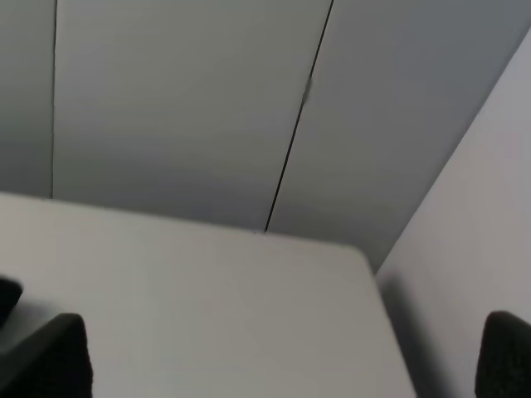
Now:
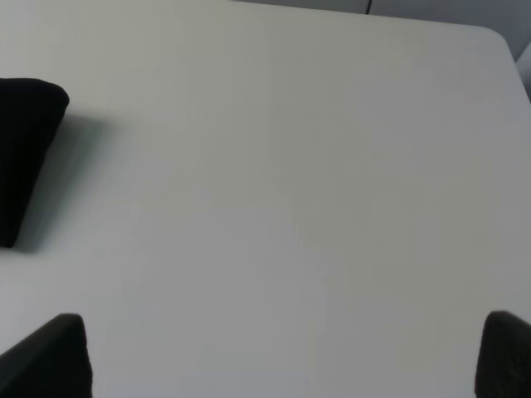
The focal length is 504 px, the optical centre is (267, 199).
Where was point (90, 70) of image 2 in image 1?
[45, 252]
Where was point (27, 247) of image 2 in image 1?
out of view
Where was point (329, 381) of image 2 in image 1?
out of view
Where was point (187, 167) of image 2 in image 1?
[119, 332]
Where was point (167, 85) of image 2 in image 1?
[107, 266]
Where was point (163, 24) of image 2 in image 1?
[108, 217]
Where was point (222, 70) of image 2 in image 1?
[153, 254]
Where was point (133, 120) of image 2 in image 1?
[77, 294]
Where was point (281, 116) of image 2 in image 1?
[197, 292]
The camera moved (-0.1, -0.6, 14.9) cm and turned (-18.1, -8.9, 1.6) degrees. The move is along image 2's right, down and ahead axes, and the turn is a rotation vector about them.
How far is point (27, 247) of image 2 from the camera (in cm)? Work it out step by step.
Same point in image 1: out of view, so can't triangulate
Estimated depth ≈ 38.3 cm
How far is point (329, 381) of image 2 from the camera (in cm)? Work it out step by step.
Same point in image 1: out of view, so can't triangulate
Estimated depth ≈ 35.6 cm
